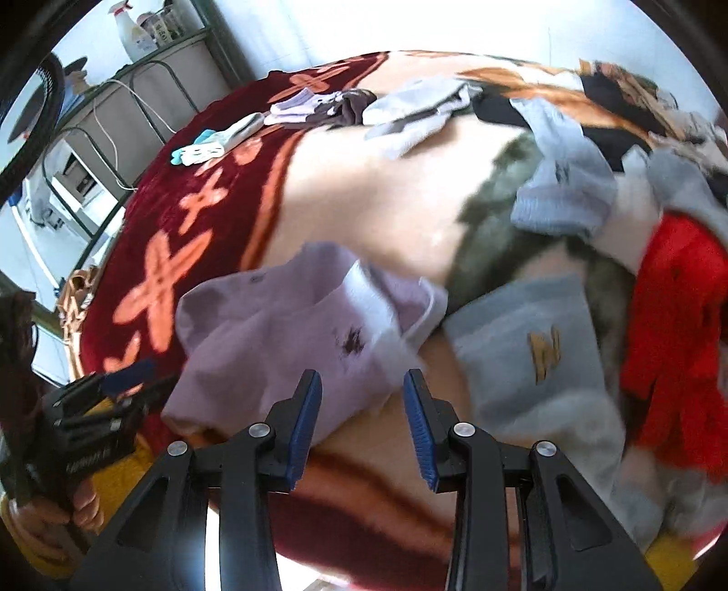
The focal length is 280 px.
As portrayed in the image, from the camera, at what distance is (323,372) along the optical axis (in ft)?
0.540

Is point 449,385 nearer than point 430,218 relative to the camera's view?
Yes

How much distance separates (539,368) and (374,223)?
0.501ft

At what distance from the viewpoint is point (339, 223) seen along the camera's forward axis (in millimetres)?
217

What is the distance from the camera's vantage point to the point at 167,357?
22.3 cm

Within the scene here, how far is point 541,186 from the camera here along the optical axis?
156mm

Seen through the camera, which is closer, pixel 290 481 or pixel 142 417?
pixel 290 481

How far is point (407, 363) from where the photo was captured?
0.145 meters

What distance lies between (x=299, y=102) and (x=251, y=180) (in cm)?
14.7

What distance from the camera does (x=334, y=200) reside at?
0.746 ft

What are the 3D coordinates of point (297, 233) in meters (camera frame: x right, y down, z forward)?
(-0.057, -0.061, 0.228)

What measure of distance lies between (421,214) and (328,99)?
24.4 cm

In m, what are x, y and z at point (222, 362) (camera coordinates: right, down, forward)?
(-0.090, 0.036, 0.158)

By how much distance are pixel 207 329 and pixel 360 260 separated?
0.452ft

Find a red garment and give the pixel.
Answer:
(678, 328)

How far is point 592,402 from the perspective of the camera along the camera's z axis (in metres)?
0.089

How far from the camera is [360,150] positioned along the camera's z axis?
24.0 centimetres

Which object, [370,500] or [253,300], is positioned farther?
[253,300]
